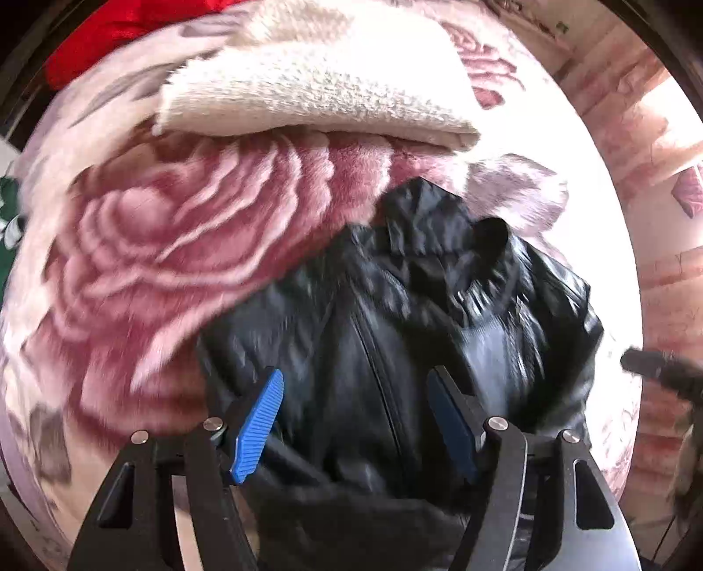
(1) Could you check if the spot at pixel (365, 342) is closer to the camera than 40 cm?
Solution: yes
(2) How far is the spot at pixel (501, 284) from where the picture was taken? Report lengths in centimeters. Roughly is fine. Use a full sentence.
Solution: The spot at pixel (501, 284) sits 21 cm from the camera.
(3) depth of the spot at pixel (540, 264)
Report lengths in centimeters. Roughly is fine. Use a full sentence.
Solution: The distance from the camera to the spot at pixel (540, 264) is 22 cm.
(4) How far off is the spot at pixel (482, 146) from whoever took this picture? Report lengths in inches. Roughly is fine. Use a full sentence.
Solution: The spot at pixel (482, 146) appears at a camera distance of 11 in.
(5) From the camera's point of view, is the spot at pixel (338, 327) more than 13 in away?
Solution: no
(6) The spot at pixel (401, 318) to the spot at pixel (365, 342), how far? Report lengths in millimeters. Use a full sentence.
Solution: Measured in 3D, the distance from the spot at pixel (401, 318) to the spot at pixel (365, 342) is 34 mm.
